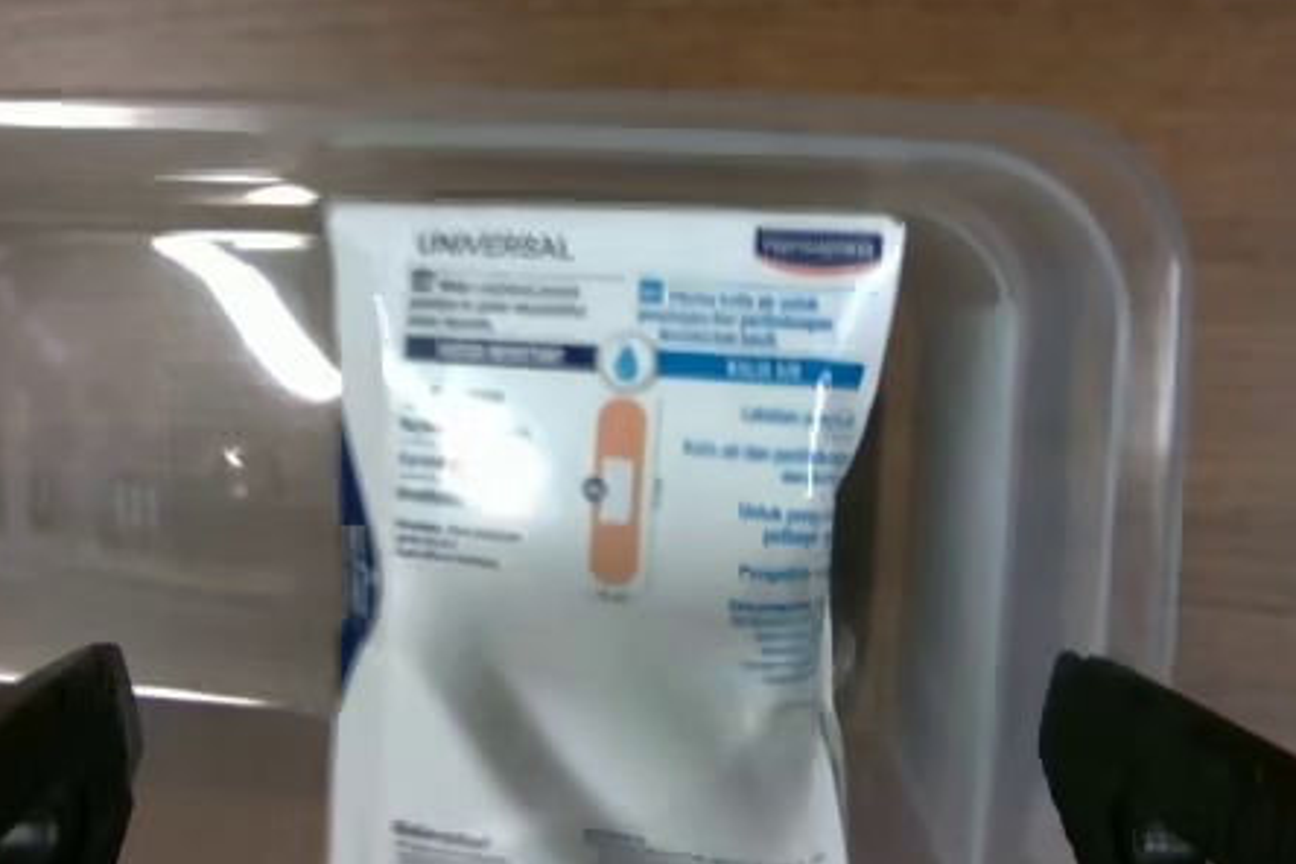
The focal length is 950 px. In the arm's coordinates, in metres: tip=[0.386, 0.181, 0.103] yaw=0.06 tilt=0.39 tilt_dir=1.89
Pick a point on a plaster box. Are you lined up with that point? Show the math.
Plaster box: at (608, 468)
Where the gripper would land: (636, 602)
Offset right in the picture ≈ -0.004 m
Offset up in the picture ≈ 0.017 m
Picture right, in the arm's axes = (cos(yaw), sin(yaw)) = (cos(0.06), sin(0.06)) = (0.998, 0.060)
Picture up, in the arm's axes = (-sin(yaw), cos(yaw)) = (-0.060, 0.998)
Move = offset right × picture right + offset up × picture up = -0.004 × (0.998, 0.060) + 0.017 × (-0.060, 0.998) = (-0.005, 0.017) m
Goal = tip + move = (0.386, 0.181) + (-0.005, 0.017) = (0.381, 0.198) m
Distance to move = √((-0.005)² + 0.017²) = 0.018 m
Lined up (within 0.02 m)? 0.018 < 0.02, so yes
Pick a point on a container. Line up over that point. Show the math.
Container: at (1090, 205)
Where the gripper would land: (636, 602)
Offset right in the picture ≈ 0.086 m
Offset up in the picture ≈ 0.060 m
Picture right, in the arm's axes = (cos(yaw), sin(yaw)) = (cos(0.06), sin(0.06)) = (0.998, 0.060)
Picture up, in the arm's axes = (-sin(yaw), cos(yaw)) = (-0.060, 0.998)
Move = offset right × picture right + offset up × picture up = 0.086 × (0.998, 0.060) + 0.060 × (-0.060, 0.998) = (0.082, 0.065) m
Goal = tip + move = (0.386, 0.181) + (0.082, 0.065) = (0.468, 0.246) m
Distance to move = √(0.082² + 0.065²) = 0.105 m
Lined up before moving (within 0.02 m)? 0.105 ≥ 0.02, so no
